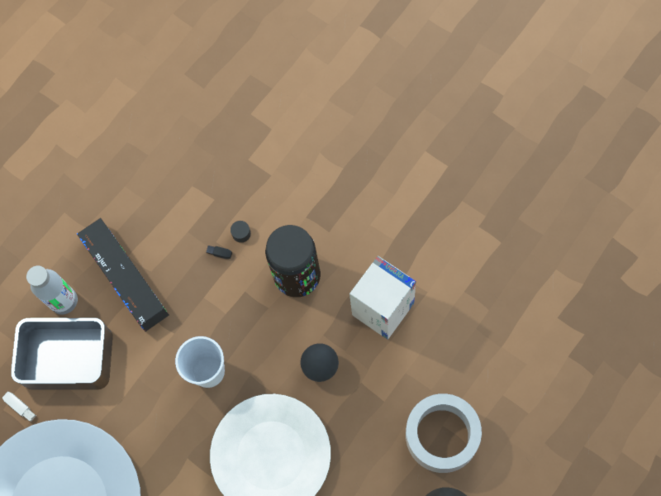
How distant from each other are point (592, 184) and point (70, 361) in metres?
0.85

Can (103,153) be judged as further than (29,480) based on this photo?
Yes

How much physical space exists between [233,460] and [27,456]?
0.30 metres

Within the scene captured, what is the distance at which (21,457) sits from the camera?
5.080 feet

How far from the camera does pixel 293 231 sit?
1.50 metres

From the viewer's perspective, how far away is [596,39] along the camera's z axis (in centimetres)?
173.3

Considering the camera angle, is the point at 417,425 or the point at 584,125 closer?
the point at 417,425

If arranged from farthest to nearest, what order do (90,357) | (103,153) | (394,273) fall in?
(103,153)
(90,357)
(394,273)

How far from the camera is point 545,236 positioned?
162.8 cm

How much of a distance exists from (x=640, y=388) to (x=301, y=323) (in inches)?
20.14

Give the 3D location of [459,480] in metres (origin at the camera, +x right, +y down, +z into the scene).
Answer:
(0.187, 0.336, 1.515)

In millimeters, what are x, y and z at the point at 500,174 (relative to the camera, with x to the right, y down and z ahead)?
(269, -116, 1664)

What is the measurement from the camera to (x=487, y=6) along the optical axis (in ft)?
5.78

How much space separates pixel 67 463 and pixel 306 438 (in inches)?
13.96

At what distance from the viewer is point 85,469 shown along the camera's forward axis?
5.067ft

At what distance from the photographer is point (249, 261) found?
163.9 cm

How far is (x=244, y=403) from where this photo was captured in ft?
5.09
